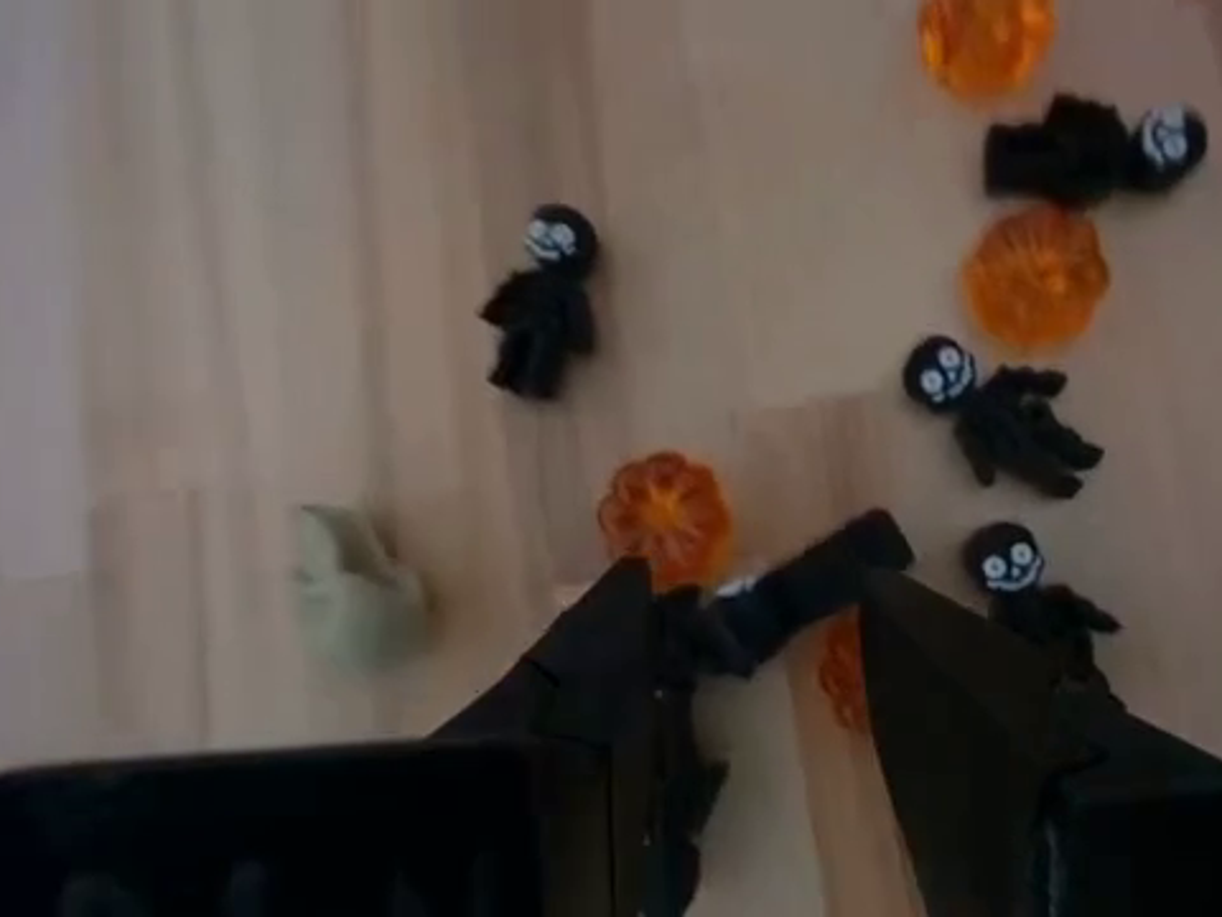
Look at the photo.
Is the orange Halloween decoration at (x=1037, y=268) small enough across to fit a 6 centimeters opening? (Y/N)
Y
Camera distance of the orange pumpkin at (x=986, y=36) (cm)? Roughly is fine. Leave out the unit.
15
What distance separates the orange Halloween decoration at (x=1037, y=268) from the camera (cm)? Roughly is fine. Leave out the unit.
14
